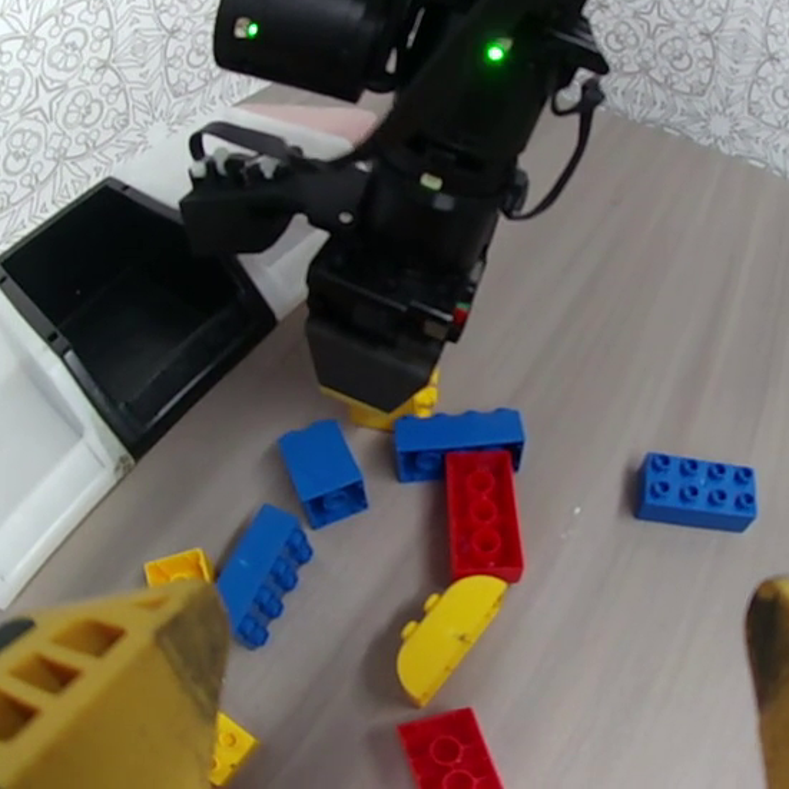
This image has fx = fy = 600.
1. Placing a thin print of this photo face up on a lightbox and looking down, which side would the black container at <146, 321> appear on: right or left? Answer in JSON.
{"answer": "left"}
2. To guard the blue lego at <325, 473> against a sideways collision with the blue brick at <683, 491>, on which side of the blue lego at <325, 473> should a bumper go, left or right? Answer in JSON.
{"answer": "right"}
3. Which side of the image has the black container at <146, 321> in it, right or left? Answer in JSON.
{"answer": "left"}
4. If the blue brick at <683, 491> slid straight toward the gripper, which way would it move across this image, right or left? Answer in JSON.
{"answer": "left"}
